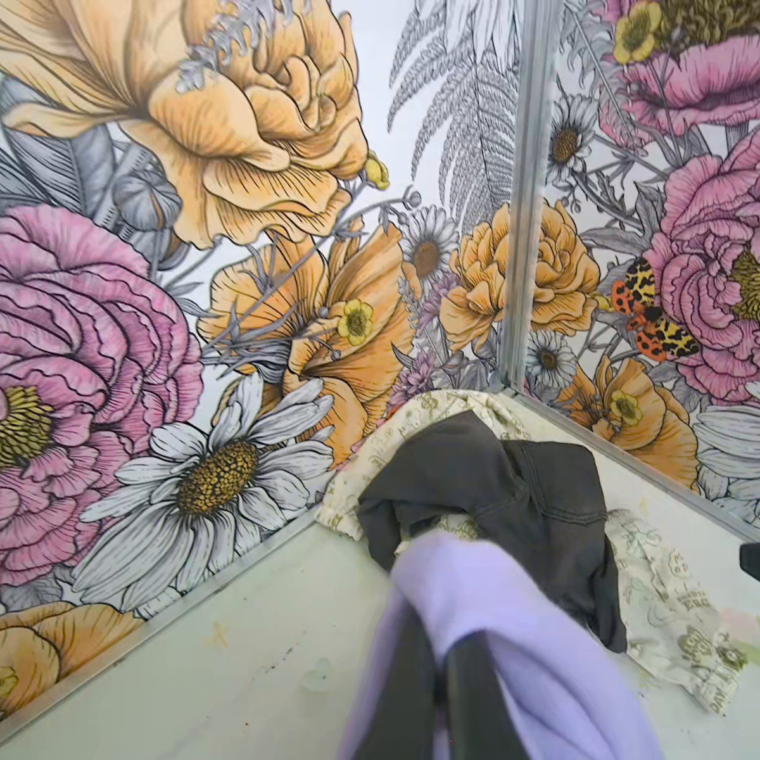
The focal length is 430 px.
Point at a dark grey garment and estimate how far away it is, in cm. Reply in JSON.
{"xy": [526, 486], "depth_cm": 51.9}
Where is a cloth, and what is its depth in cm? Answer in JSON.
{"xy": [682, 650], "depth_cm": 48.7}
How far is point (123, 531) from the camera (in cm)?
48.3
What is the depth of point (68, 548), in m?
0.449
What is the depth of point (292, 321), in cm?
53.0
